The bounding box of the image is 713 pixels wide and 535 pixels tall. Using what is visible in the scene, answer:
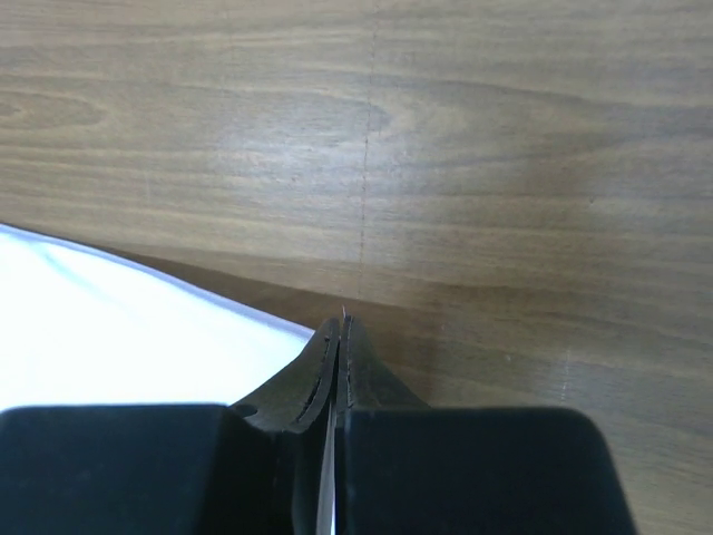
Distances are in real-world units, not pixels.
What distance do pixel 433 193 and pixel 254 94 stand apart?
0.289 ft

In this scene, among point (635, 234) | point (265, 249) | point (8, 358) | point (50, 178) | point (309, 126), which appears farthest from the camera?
point (8, 358)

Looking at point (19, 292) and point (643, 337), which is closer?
point (643, 337)

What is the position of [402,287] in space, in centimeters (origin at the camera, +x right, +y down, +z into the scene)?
(1.8, 0.7, 18.1)

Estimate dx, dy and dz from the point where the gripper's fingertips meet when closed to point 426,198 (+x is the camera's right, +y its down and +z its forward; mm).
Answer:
(31, -47, 19)

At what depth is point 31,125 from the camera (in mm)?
245

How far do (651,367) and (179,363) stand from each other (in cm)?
21.1

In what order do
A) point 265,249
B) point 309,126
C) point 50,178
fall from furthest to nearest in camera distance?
point 50,178, point 265,249, point 309,126

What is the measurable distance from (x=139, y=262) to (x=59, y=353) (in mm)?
88

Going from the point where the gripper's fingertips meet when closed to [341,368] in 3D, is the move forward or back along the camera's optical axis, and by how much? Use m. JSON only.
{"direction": "back", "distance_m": 0.050}

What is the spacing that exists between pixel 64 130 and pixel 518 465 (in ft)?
0.923

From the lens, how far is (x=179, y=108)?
20.3 centimetres

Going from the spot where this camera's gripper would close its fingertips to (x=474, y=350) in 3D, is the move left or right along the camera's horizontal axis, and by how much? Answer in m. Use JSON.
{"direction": "right", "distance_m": 0.051}

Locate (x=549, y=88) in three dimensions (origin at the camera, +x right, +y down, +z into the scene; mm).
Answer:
(63, -60, 144)

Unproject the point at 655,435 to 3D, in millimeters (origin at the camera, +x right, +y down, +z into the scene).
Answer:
(107, 59, 157)

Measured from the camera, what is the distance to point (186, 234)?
0.220 metres

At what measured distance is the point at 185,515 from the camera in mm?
29

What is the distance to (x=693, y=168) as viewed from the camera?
0.440ft

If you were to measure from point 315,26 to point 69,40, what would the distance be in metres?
0.139

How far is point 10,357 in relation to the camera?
0.283 m

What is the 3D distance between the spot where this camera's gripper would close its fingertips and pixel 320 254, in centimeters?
5.2

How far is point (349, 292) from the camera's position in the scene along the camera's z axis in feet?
0.628

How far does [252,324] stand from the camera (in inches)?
8.20

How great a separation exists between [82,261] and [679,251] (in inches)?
10.87

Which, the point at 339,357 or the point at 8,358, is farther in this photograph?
the point at 8,358

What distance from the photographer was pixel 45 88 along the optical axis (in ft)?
0.767

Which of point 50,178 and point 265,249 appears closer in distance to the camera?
point 265,249
